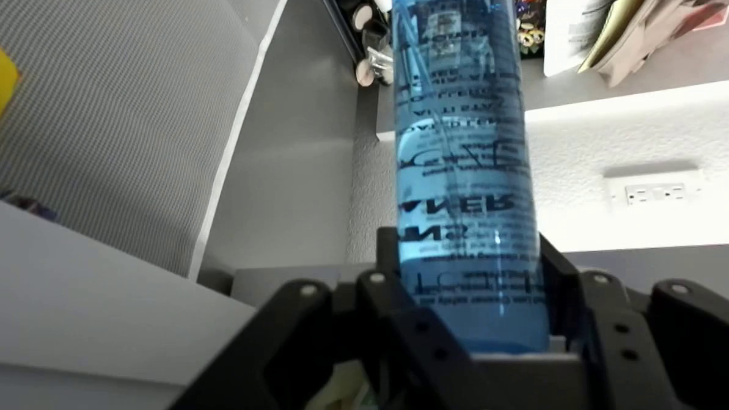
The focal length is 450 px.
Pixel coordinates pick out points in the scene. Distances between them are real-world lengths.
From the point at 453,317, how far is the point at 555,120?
63.9cm

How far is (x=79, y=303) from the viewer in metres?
0.197

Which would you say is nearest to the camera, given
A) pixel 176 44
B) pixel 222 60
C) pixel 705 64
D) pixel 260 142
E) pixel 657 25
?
pixel 176 44

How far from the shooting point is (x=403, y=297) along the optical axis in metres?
0.114

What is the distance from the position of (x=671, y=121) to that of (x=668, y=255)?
45.5cm

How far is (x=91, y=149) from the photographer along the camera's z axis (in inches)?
10.65

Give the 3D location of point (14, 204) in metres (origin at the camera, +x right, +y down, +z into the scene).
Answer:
(-0.170, 0.000, 0.222)

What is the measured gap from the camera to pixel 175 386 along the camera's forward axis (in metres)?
0.249

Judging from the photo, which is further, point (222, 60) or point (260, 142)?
point (260, 142)

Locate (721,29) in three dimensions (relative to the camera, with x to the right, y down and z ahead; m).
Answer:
(0.507, -0.250, 0.625)

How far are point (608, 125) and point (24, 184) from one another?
68.6cm

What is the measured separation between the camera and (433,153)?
138 millimetres

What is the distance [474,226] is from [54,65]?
0.251 m

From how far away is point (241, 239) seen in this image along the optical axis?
0.435 m

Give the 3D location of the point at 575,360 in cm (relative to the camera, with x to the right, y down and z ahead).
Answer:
(4.5, 3.3, 9.4)

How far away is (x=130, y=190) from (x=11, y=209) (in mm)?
122

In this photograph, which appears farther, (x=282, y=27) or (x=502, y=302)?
(x=282, y=27)

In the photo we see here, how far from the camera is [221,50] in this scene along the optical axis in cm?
38.4

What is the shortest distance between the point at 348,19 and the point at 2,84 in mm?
546

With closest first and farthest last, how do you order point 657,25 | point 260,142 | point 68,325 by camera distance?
1. point 68,325
2. point 260,142
3. point 657,25

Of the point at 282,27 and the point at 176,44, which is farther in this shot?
the point at 282,27

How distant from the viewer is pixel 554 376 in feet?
0.294

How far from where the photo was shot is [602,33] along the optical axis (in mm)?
564
